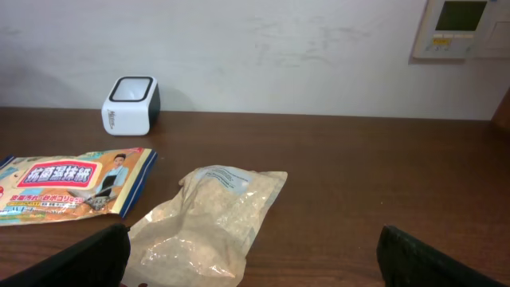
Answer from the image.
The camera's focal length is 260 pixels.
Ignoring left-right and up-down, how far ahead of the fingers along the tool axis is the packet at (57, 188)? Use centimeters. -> 19.9
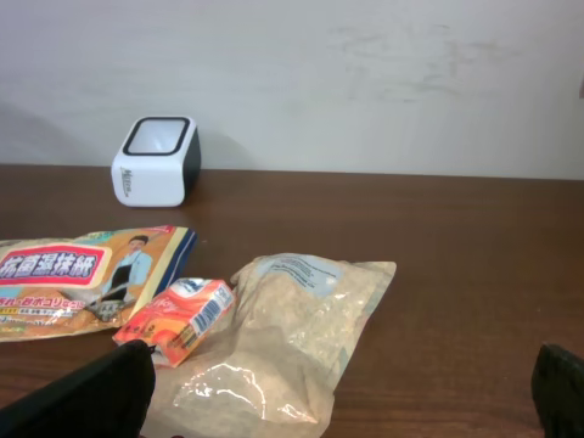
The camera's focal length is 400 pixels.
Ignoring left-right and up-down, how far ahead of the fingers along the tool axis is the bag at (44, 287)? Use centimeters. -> 19.9
